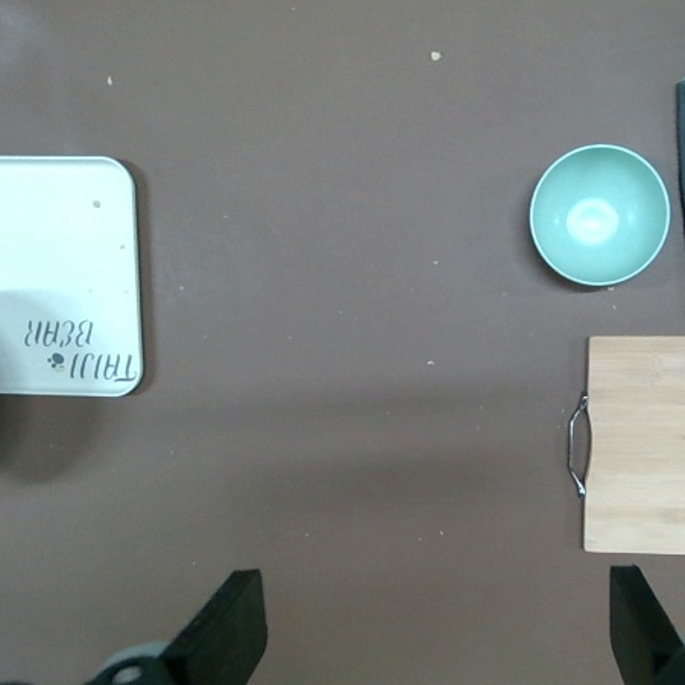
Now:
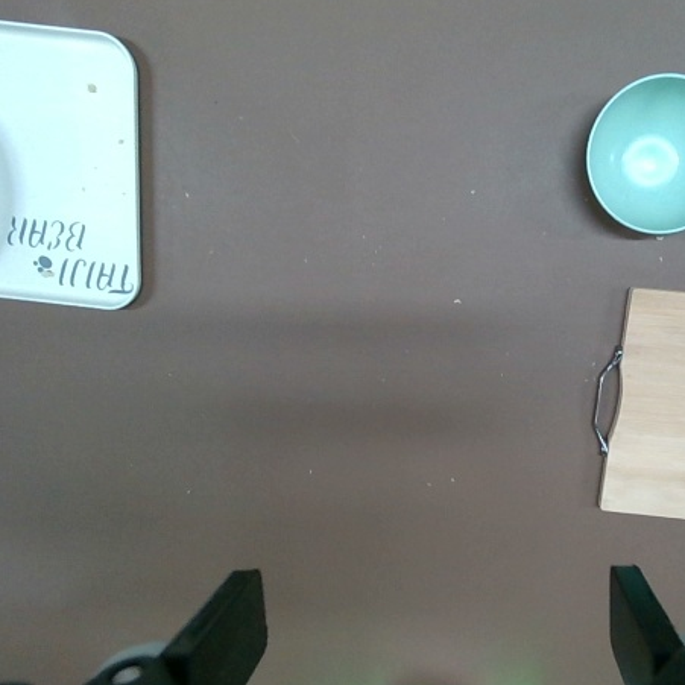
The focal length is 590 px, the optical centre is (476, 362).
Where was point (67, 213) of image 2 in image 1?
[76, 313]
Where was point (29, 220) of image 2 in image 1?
[44, 323]
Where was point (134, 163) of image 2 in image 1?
[134, 264]
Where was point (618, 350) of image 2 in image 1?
[584, 395]
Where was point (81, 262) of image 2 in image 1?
[89, 355]
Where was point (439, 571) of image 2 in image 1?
[437, 625]
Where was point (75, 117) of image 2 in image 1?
[82, 230]
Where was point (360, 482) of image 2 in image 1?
[354, 541]
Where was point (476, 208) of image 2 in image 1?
[440, 277]
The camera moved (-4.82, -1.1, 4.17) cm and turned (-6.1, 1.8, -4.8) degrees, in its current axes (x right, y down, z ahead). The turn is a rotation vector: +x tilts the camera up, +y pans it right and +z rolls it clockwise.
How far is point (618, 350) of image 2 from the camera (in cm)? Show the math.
Same point in image 1: (584, 395)
Lens distortion: small
Corrected for the turn = (584, 395) rotated by (6.1, -1.8, 4.8) degrees = (564, 340)
Shift in x = 564 - 618 = -54 px
Pixels from centre = 564 - 476 = 88 px
Depth = (focal length × move right - pixels from centre × move ahead) / shift = (590 × (-4.82) - 88 × 4.17) / (-54) = (-2843.8 - 366.96) / (-54) = -3210.76 / (-54) = 59.5 cm
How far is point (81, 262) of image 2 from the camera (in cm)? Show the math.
Same point in image 1: (89, 355)
Lens distortion: small
Corrected for the turn = (89, 355) rotated by (6.1, -1.8, 4.8) degrees = (63, 257)
Shift in x = 63 - 81 = -18 px
Pixels from centre = 63 - 476 = -413 px
Depth = (focal length × move right - pixels from centre × move ahead) / shift = (590 × (-4.82) - (-413) × 4.17) / (-18) = (-2843.8 - (-1722.21)) / (-18) = -1121.59 / (-18) = 62.3 cm
